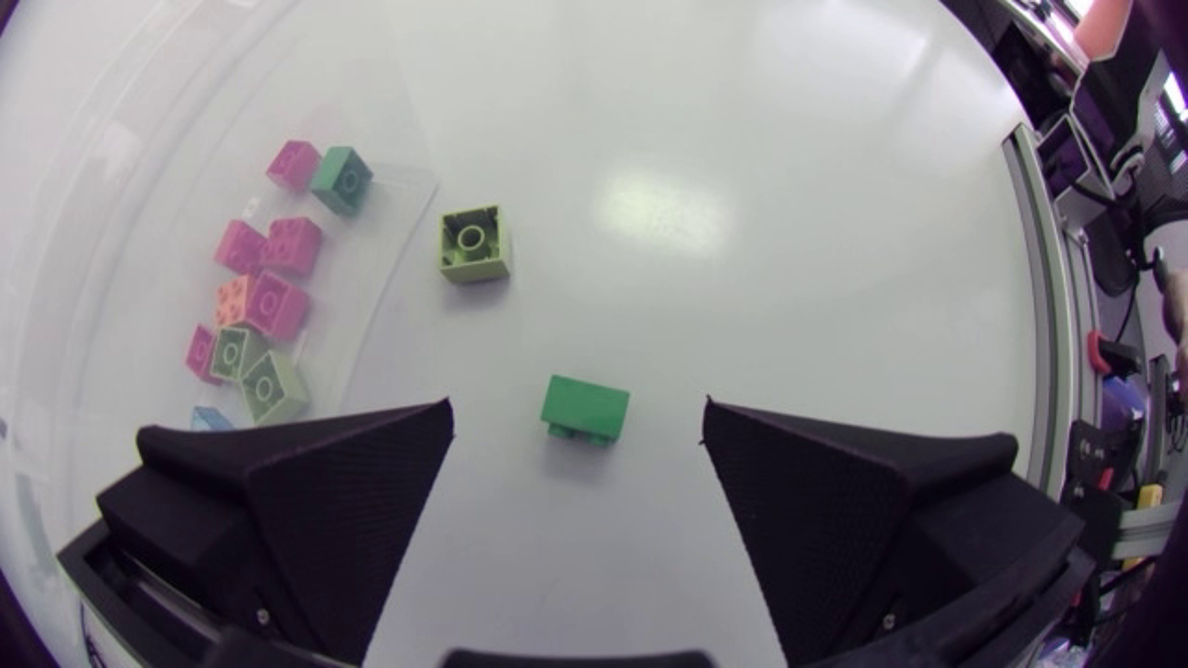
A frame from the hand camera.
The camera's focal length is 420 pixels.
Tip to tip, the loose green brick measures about 31 mm.
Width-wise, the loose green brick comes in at 22 mm.
